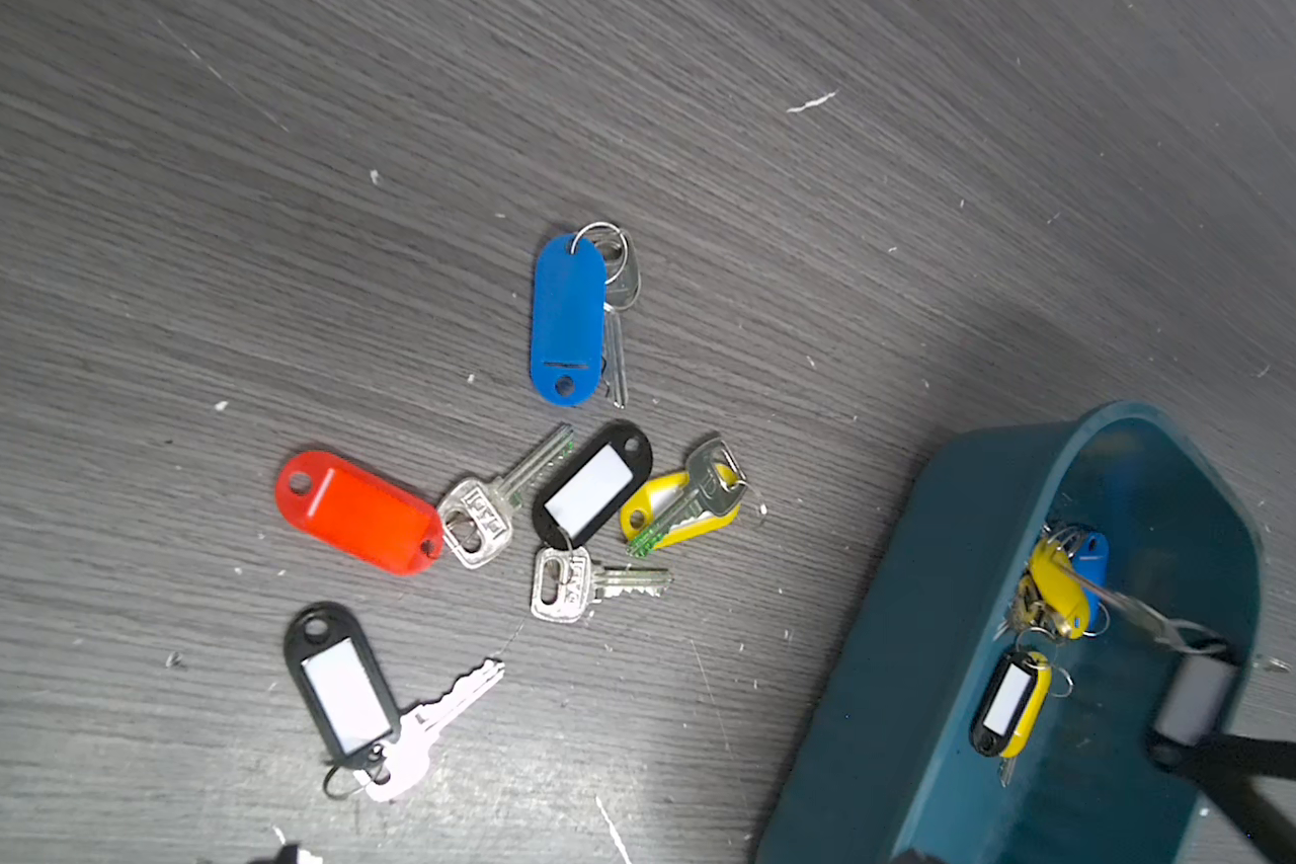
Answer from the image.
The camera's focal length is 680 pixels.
Planning a pinch grasp on the red tag at (335, 498): how wide is it? Answer in inches.

~0.9in

The length of the red tag at (335, 498) is what? Answer in inches.

~1.9in

The blue tag at (572, 279) to the red tag at (335, 498), how far? Answer in inches.

~3.7in

